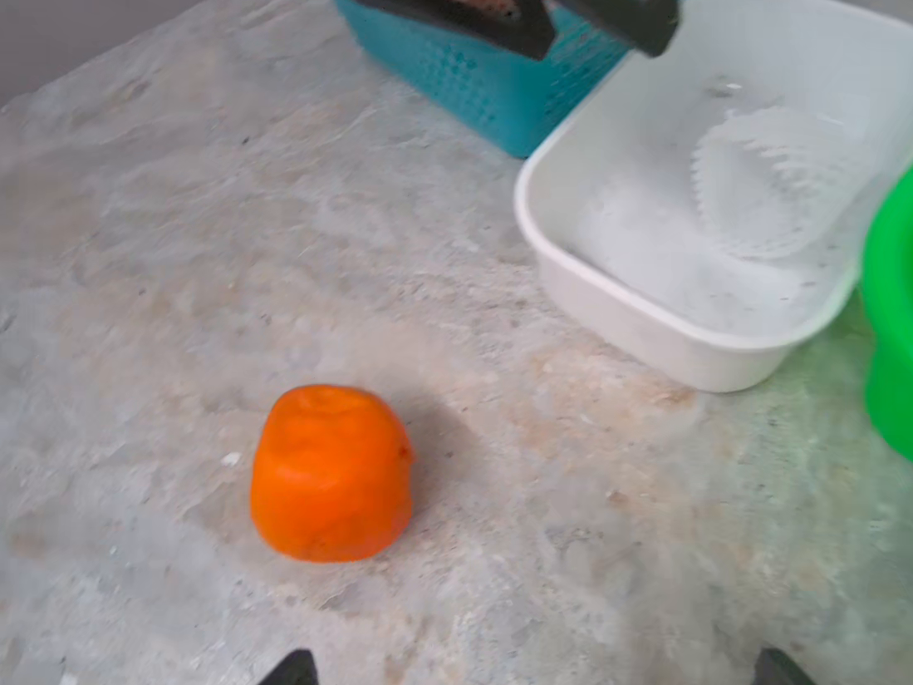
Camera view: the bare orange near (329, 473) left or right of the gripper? Pretty sure it's left.
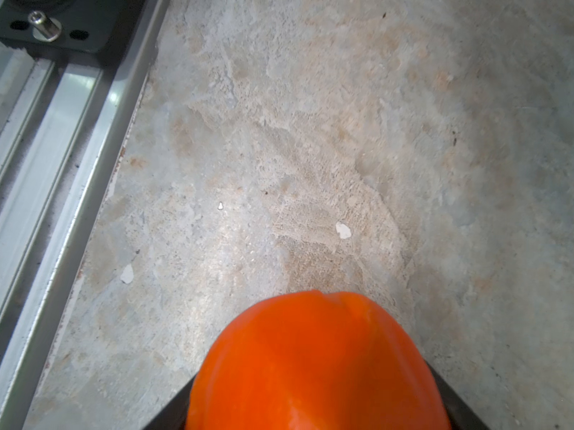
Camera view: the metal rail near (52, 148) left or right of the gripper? Pretty sure it's left.
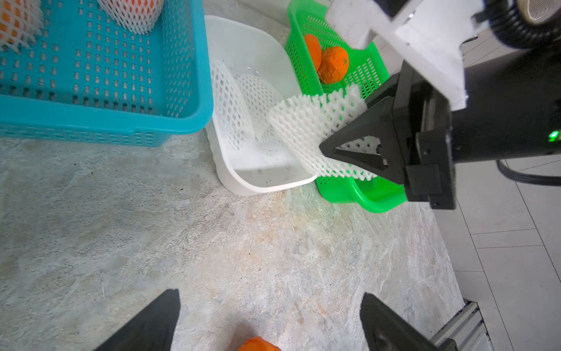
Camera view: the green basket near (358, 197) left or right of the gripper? Pretty sure it's right.
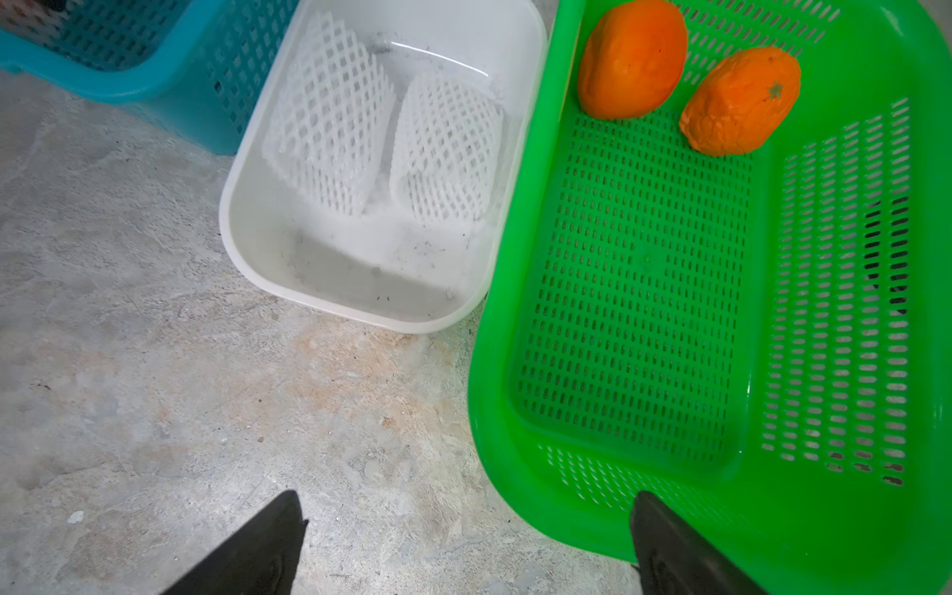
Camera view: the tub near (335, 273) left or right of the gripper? Pretty sure it's left.
